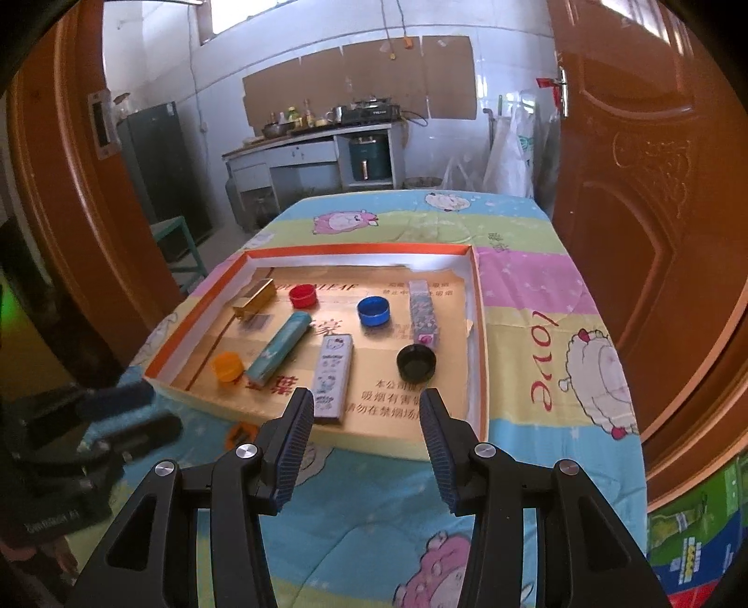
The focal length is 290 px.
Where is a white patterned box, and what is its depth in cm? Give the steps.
Pixel: (333, 377)
Endpoints: (313, 375), (348, 380)
Size in the image = sqrt((348 - 313)^2 + (380 - 375)^2) = 35 px
True size ≈ 2.8 cm
Depth = focal length * true size / size in the image = 290 * 2.8 / 35 = 23.2 cm
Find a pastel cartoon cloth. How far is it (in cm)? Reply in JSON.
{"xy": [561, 373], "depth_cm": 20.1}
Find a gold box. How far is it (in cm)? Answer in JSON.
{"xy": [255, 295], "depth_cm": 30.5}
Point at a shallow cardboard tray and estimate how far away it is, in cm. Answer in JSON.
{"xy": [479, 337], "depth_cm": 21.8}
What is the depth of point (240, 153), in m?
1.599
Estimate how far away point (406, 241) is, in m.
0.397
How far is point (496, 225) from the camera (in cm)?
41.5
